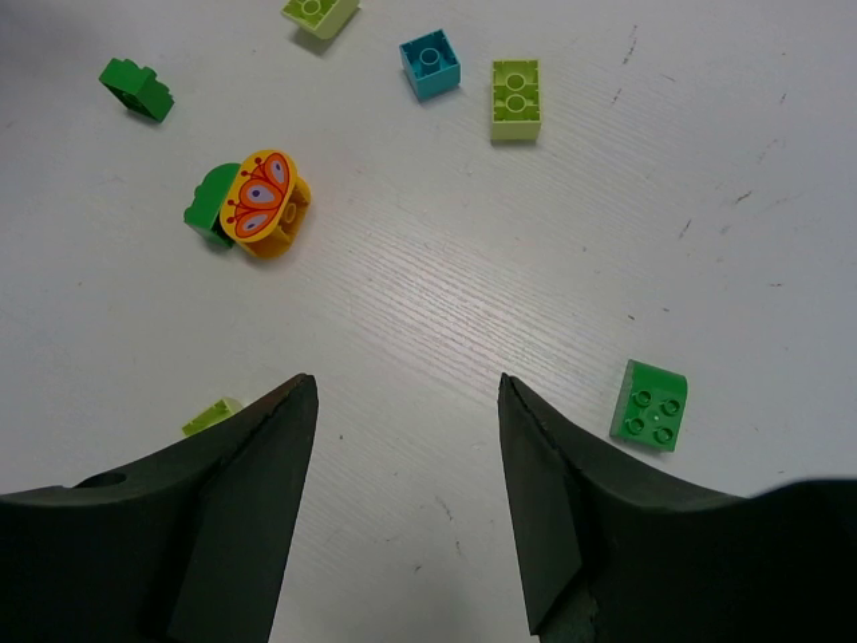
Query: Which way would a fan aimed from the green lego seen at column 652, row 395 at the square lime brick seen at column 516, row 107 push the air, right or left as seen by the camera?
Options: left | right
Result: left
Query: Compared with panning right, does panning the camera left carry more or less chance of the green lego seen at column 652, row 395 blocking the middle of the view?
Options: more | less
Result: less
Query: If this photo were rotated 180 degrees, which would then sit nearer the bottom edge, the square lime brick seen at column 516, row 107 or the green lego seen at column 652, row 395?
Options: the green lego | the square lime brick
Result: the square lime brick
